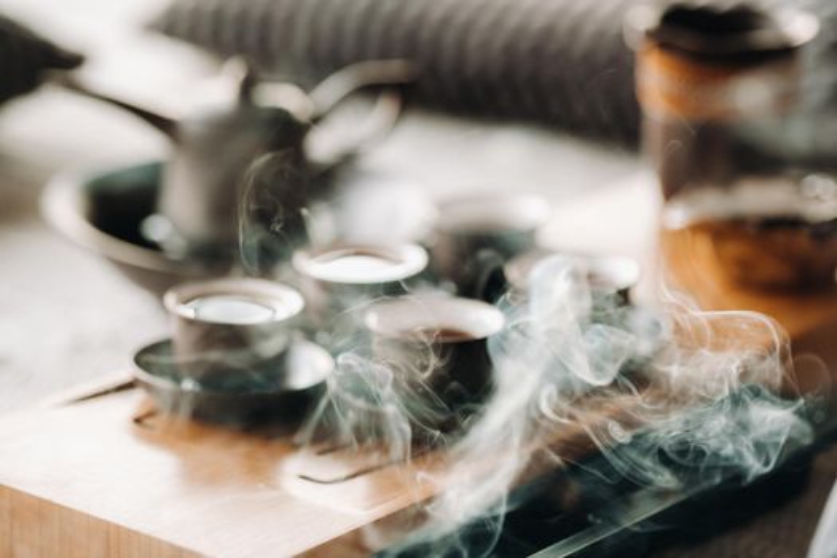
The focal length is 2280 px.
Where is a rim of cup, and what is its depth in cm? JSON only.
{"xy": [236, 292], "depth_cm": 109.9}
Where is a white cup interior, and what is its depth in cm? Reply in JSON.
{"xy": [434, 318], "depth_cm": 109.5}
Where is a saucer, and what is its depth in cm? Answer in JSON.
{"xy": [239, 394], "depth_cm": 103.4}
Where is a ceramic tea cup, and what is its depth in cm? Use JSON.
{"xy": [231, 329], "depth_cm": 105.2}
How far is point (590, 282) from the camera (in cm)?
115.1
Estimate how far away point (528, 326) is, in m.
1.12
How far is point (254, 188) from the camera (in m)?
1.24
